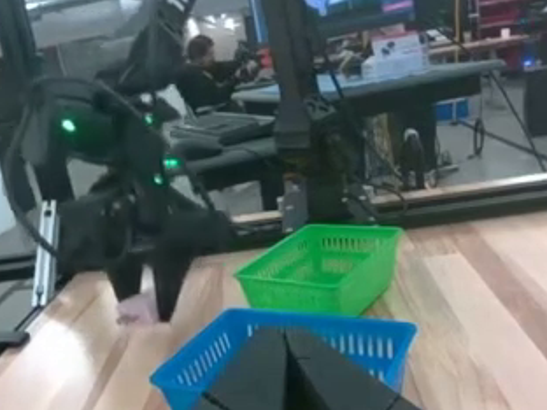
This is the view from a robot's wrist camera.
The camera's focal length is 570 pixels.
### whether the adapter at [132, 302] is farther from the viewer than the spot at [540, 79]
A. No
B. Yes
A

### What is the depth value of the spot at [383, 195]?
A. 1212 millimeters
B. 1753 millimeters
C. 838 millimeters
C

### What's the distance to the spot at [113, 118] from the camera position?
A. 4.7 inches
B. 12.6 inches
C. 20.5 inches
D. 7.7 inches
C

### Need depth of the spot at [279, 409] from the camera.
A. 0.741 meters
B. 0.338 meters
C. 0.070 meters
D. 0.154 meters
C

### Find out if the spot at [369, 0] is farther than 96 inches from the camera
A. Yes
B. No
B

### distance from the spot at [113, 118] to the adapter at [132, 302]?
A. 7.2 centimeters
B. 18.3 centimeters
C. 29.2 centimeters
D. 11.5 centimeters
B

